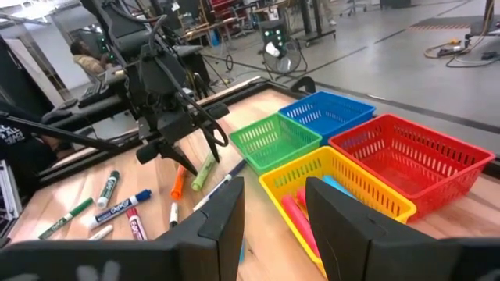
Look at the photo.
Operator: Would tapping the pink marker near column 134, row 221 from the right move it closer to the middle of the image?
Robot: No
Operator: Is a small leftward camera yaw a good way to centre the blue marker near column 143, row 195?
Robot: Yes
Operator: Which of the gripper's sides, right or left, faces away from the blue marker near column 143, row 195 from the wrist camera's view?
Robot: Right
